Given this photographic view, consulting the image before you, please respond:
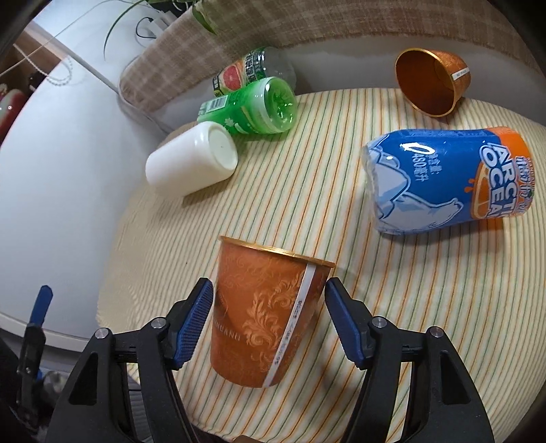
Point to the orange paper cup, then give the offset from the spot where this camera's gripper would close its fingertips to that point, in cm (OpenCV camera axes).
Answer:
(269,317), offset (-0.1, 0.6, -3.7)

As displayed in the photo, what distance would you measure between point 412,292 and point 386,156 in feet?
0.296

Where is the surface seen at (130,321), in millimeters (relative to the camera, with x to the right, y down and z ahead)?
(-205, 140, 236)

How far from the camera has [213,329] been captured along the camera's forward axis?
0.357 feet

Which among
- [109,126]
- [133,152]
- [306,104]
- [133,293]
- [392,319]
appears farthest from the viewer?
[133,152]

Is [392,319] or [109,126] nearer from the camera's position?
[392,319]

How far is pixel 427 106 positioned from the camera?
143mm

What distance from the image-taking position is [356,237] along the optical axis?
145 mm

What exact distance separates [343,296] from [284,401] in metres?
0.106

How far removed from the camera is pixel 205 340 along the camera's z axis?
0.561 ft

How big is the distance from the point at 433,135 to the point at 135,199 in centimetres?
45.7

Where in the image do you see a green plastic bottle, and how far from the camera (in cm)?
(248, 109), 18.7 cm

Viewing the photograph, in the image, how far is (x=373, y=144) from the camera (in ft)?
0.319

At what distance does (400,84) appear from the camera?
0.490ft

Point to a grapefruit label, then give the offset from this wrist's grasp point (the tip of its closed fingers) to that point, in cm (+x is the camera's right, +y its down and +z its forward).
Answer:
[246,69], offset (-2.9, -23.1, 7.7)

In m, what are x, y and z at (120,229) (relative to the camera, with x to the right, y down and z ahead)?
(-0.305, 0.008, 0.354)

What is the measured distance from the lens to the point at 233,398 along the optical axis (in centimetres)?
13.4

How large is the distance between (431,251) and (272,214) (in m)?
0.136

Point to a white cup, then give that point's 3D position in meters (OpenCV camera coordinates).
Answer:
(191, 159), at (-0.078, -0.067, 0.194)

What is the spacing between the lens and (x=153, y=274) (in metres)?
0.243

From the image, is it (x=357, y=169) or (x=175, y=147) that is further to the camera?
(x=175, y=147)
